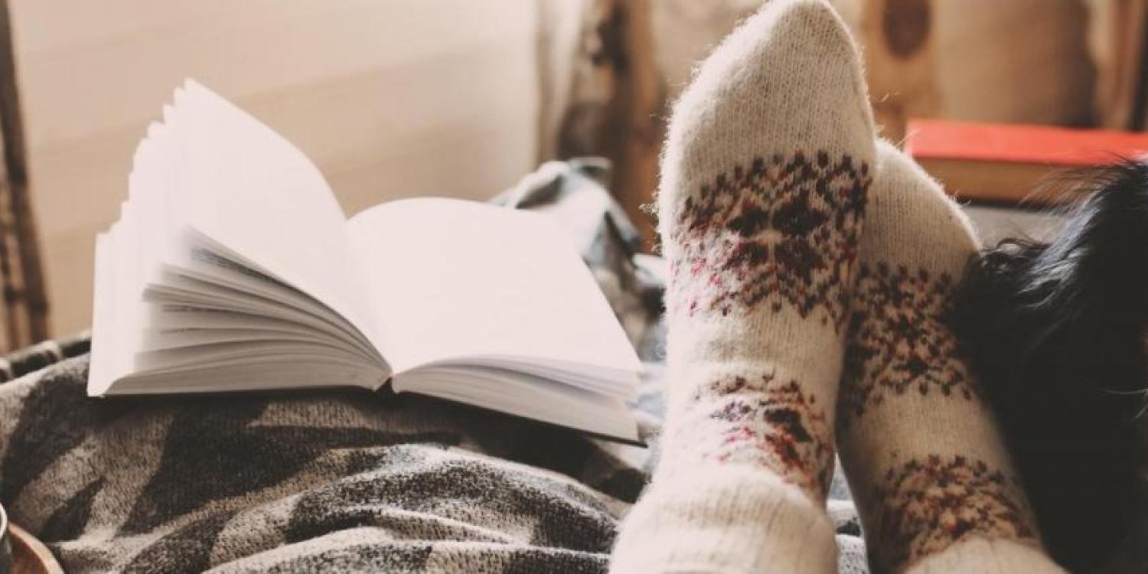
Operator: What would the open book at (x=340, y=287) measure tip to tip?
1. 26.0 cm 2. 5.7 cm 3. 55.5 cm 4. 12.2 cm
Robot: 1
